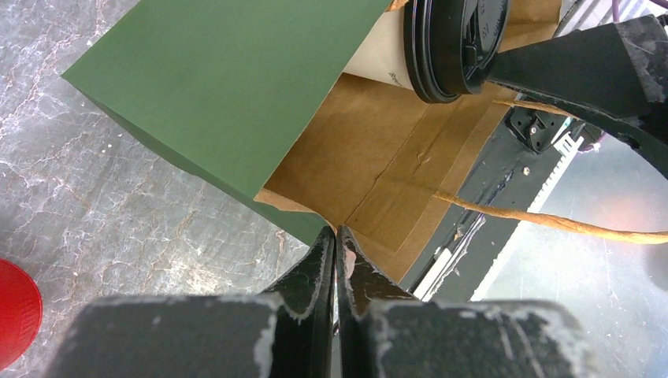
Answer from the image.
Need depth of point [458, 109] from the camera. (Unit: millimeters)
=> 218 millimeters.
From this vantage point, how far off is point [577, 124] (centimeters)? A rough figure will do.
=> 49 centimeters.
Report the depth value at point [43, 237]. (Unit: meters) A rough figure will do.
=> 0.30 meters.
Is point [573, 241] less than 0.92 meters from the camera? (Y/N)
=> Y.
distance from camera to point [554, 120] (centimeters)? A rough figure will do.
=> 47 centimeters.
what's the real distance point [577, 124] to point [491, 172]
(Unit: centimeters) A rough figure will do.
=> 17 centimeters.
